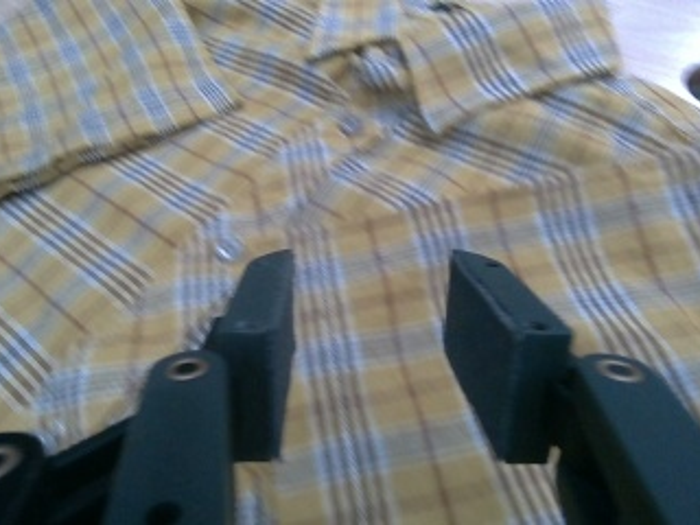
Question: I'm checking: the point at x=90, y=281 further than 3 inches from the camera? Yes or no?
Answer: Yes

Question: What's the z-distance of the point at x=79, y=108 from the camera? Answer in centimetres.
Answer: Approximately 24.0 centimetres

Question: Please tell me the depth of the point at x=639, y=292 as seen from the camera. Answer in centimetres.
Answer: Approximately 16.8 centimetres

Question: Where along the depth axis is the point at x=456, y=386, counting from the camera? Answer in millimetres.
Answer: Approximately 150 millimetres

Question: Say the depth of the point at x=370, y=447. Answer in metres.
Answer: Approximately 0.140 metres

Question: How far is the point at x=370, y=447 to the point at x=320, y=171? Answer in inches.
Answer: Approximately 4.3 inches

